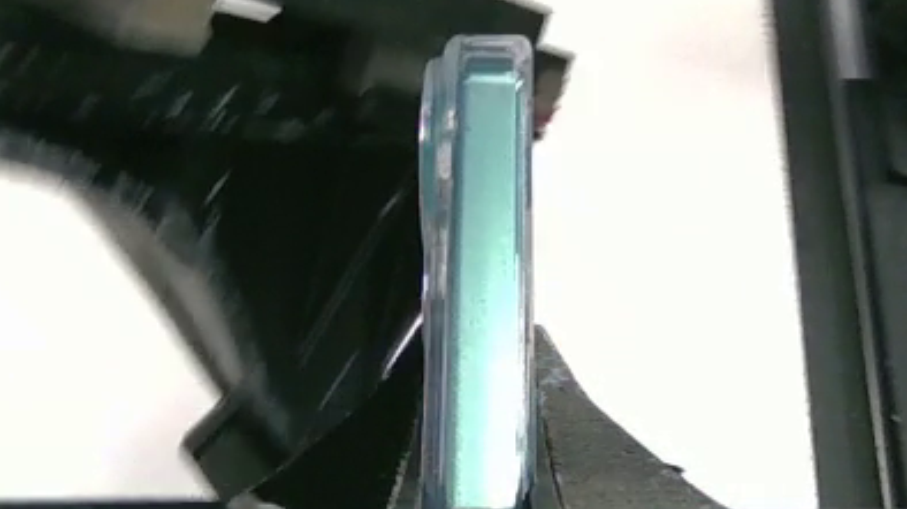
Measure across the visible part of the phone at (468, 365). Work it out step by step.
Actual span ≈ 1.2 cm
Edges: (424, 365), (530, 365)
Apparent span = 530 - 424 = 106 px
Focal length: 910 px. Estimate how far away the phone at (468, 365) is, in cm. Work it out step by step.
Depth = focal length * actual span / apparent span = 910 * 1.2 / 106 = 10.3 cm
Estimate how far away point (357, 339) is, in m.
0.160
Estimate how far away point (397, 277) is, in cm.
16.0
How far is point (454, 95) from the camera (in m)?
0.114
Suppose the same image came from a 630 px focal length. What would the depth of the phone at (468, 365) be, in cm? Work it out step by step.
Depth = focal length * actual span / apparent span = 630 * 1.2 / 106 = 7.1 cm
